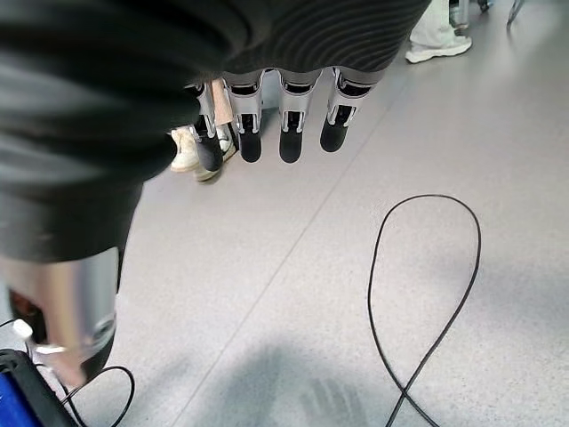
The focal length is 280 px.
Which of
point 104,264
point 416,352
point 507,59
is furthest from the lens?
point 507,59

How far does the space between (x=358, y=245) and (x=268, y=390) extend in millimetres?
369

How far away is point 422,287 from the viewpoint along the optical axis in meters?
0.56

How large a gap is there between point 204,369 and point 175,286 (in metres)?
0.26

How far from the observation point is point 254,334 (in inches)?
23.36

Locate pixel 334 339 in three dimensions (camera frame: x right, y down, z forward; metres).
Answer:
(0.124, 0.219, 0.538)

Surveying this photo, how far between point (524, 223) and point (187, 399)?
30.12 inches

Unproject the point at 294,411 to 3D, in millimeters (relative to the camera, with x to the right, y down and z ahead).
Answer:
(42, 313, 472)

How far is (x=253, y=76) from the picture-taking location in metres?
0.12

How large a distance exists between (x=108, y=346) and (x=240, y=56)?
91 mm

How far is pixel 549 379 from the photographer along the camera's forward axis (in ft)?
1.31

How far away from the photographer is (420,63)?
1.20 m

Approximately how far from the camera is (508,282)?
515 millimetres

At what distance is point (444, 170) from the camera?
746 millimetres

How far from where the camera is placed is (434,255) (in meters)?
0.59

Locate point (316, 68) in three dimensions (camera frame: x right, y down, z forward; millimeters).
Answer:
(14, -48, 85)

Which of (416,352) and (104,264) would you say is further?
(416,352)

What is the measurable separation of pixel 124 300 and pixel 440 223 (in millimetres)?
835

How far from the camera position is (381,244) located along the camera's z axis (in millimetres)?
651

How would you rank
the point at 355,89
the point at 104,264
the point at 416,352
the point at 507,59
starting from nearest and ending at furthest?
1. the point at 104,264
2. the point at 355,89
3. the point at 416,352
4. the point at 507,59

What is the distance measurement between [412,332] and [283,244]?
355 millimetres

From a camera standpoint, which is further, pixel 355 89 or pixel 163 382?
pixel 163 382
